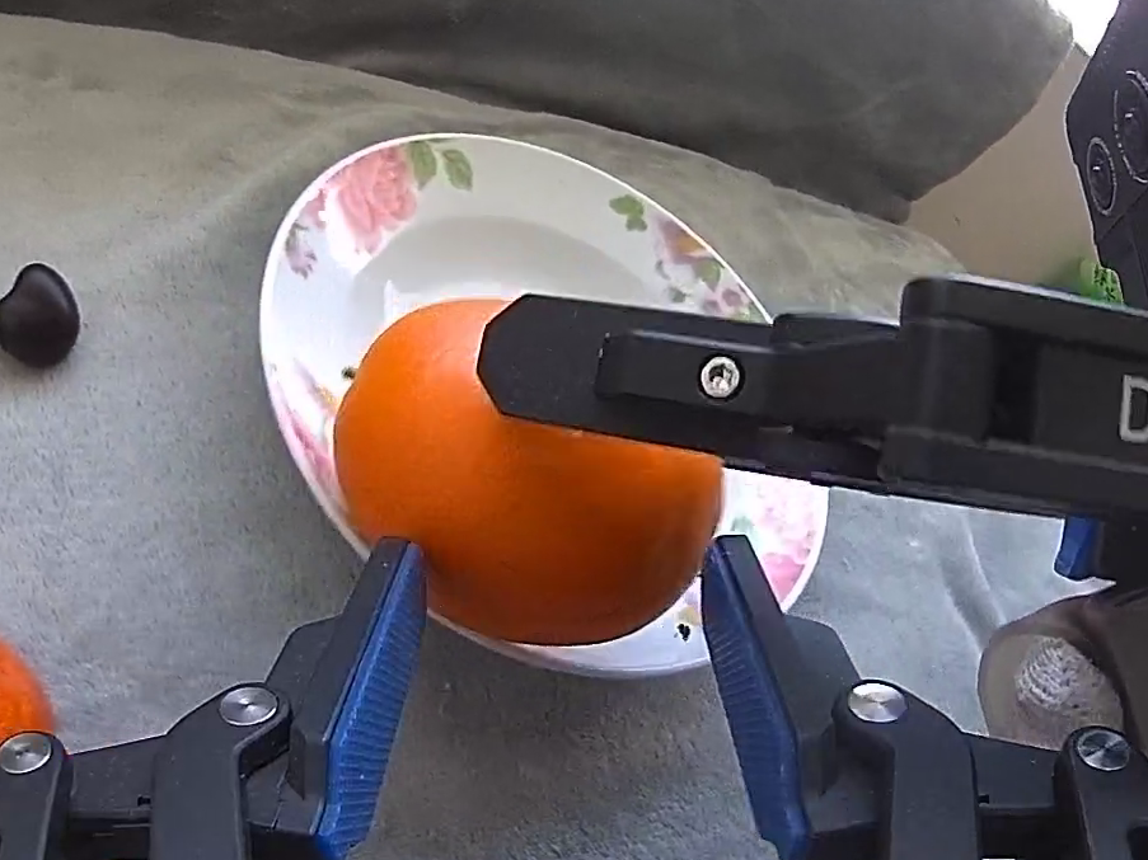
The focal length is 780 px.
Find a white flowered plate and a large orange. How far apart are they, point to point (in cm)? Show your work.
White flowered plate: at (408, 222), depth ≈ 23.1 cm
Large orange: at (551, 532), depth ≈ 11.2 cm
Difference in the image plane ≈ 8.0 cm
Depth difference = 23.1 − 11.2 = 11.9 cm
Straight-line distance = √(difference in the image plane² + depth difference²) = √(8.0² + 11.9²) = 14.3 cm
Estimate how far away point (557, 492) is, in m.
0.111
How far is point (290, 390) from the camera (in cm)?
16.5
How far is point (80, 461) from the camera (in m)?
0.156
